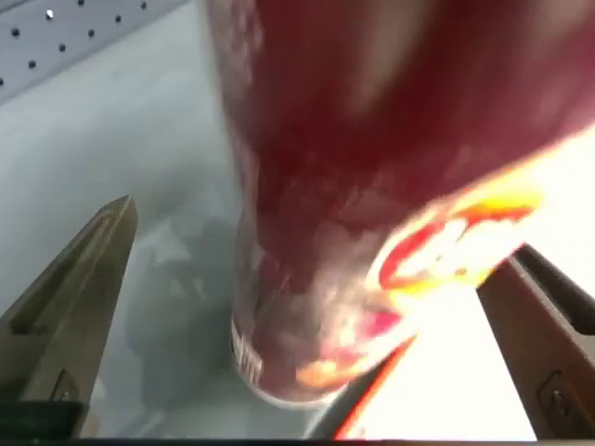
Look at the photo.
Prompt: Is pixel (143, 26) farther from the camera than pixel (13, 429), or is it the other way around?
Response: Pixel (143, 26)

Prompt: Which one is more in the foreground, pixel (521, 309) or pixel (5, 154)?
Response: Pixel (521, 309)

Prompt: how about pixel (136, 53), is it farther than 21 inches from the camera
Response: No

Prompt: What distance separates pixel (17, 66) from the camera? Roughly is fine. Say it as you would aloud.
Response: Ten inches

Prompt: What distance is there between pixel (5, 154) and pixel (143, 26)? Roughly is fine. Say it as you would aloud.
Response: Six inches

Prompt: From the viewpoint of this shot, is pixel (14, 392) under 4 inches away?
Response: Yes

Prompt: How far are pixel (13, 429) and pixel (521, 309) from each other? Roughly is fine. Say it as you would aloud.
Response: Four inches

